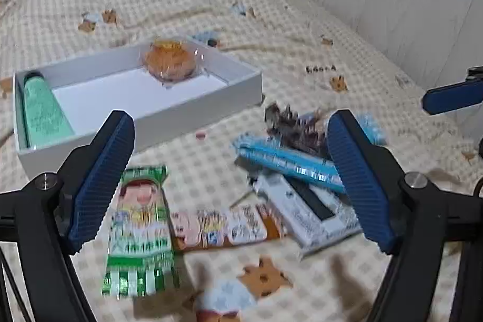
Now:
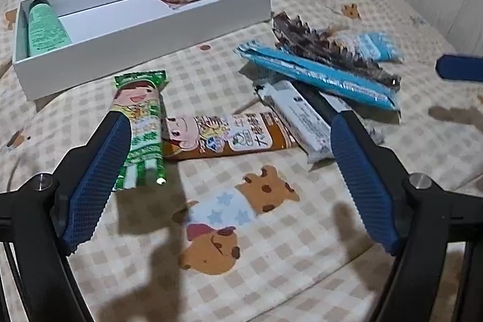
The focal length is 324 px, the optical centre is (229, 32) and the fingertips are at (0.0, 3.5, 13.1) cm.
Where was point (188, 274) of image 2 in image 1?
out of view
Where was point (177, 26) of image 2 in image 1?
[173, 116]
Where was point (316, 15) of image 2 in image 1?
[305, 96]
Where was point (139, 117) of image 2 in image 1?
[148, 220]
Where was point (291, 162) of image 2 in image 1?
[284, 252]
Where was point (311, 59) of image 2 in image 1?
[300, 150]
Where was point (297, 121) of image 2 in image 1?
[289, 216]
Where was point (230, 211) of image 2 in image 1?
[232, 298]
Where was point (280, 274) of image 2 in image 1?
out of view
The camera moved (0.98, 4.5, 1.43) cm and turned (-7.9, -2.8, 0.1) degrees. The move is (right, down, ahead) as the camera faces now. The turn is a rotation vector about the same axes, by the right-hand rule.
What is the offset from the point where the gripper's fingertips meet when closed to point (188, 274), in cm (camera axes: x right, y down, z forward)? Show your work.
Match in image 1: out of view, so can't triangulate
Depth ≈ 12.2 cm
Right of the camera ≈ -1.9 cm
Down from the camera ≈ 11.6 cm
Offset = (right, down, depth) - fingertips = (-1.9, 11.6, 12.2) - (0.0, 3.5, 13.1) = (-1.9, 8.1, -0.9) cm
Is that point where the fingertips would close? no
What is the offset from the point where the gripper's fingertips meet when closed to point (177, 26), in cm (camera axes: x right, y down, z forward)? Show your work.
Match in image 1: (173, 116)
Lens distortion: too large to triangulate
Depth ≈ 29.6 cm
Right of the camera = (x - centre x) * depth / focal length = (177 - 229) * 29.6 / 324 = -4.8 cm
Down from the camera = (y - centre y) * depth / focal length = (26 - 32) * 29.6 / 324 = -0.5 cm
Offset = (right, down, depth) - fingertips = (-4.8, -0.5, 29.6) - (0.0, 3.5, 13.1) = (-4.8, -4.0, 16.5) cm
Is that point where the fingertips would close? no
